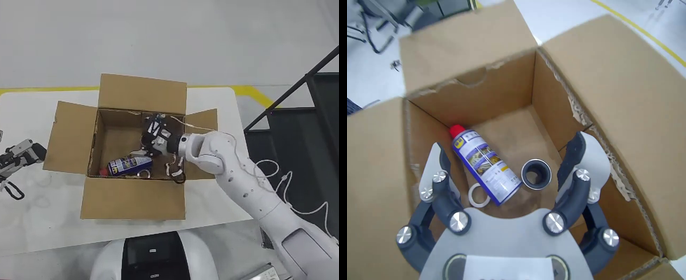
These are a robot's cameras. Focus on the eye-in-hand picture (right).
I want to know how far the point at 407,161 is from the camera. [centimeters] 15.8 cm
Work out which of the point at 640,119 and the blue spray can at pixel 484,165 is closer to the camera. the point at 640,119
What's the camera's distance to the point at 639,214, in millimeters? 112 mm
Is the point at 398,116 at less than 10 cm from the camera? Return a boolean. false
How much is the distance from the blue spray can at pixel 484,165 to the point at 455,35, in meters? 0.232 m
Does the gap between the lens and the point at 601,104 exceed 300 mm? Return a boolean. false
